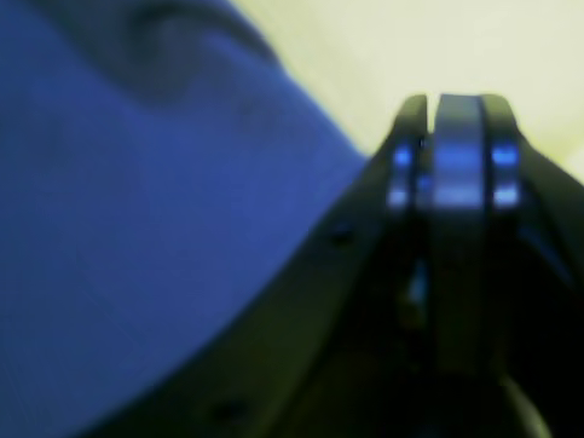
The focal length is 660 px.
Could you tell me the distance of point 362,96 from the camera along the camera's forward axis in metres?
0.173

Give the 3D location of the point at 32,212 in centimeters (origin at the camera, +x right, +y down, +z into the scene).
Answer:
(-5.7, -0.2, 17.3)

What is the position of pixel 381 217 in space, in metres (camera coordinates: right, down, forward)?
(0.012, 0.000, 0.087)

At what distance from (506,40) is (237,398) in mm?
138

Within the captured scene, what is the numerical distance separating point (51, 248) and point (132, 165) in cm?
2.5

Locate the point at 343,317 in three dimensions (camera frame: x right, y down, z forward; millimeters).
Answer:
(6, 10, 73)

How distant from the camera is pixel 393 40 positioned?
17.3cm

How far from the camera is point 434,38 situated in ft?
0.562

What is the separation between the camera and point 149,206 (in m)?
0.171

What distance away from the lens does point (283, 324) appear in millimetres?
72

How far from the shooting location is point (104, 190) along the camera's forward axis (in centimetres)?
17.2

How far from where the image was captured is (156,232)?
0.170 meters

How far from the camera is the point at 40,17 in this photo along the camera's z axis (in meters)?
0.176

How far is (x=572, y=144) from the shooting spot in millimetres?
165
